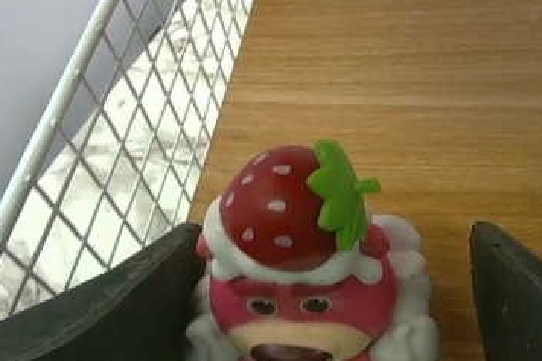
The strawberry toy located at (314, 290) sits 40mm from the gripper's fingertips.
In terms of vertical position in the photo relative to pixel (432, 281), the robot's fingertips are further up.
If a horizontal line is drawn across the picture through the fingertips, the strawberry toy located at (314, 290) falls below it.
